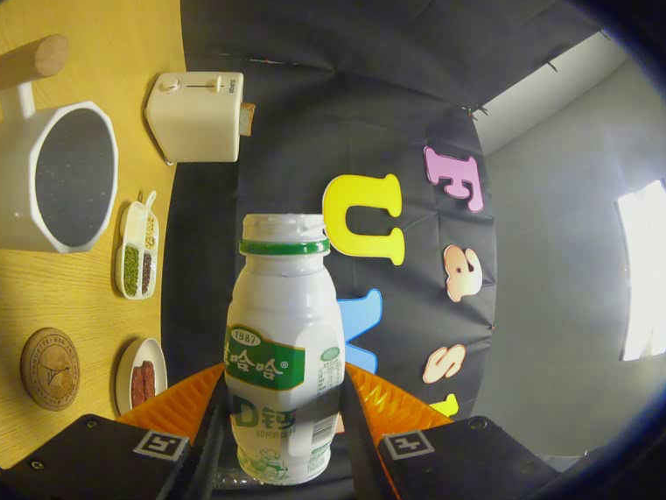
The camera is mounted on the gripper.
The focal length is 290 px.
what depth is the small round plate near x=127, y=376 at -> Close to 324 mm.
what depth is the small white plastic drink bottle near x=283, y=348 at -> Close to 100 mm.
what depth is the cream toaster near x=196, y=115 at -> Close to 516 mm.
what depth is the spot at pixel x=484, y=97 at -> Close to 1364 mm.
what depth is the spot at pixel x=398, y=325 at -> Close to 1032 mm.
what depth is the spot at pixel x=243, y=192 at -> Close to 948 mm.
